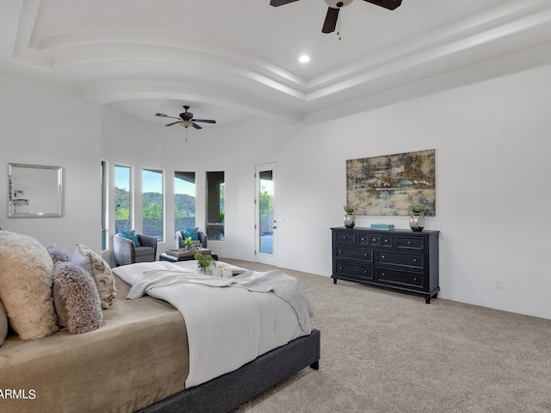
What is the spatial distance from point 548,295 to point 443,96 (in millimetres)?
2840

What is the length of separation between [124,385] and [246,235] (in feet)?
20.0

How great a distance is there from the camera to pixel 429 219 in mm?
4613

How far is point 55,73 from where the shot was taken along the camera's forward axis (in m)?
4.25

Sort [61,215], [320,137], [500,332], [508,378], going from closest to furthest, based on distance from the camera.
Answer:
[508,378] < [500,332] < [61,215] < [320,137]

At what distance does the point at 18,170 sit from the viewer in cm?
437

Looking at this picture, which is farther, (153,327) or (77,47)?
(77,47)

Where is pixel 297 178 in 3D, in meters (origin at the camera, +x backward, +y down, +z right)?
(-6.41, -0.57, 0.45)

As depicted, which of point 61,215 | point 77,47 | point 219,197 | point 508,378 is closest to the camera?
point 508,378

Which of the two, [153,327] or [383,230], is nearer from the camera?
[153,327]

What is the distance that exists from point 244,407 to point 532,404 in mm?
1917

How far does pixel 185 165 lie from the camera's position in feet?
26.7

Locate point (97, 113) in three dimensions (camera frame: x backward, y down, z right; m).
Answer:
(-5.17, -1.52, -2.92)

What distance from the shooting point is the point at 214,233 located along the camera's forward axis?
826 centimetres

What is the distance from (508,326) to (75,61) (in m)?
5.99

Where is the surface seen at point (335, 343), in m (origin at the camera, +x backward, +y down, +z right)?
(-3.01, 1.32, 0.57)

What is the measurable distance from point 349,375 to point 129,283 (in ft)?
6.38

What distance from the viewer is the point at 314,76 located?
5163 millimetres

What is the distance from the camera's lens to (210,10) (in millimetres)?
3427

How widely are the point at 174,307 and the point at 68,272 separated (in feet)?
2.04

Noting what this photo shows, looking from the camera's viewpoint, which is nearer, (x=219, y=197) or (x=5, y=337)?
(x=5, y=337)

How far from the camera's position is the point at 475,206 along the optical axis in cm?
418

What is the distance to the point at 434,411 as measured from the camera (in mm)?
2031
